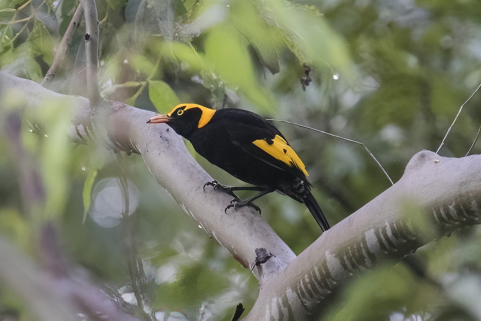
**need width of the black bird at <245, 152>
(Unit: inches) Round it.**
Looks like 4 inches.

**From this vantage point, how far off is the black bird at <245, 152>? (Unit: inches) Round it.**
It's 29 inches away.

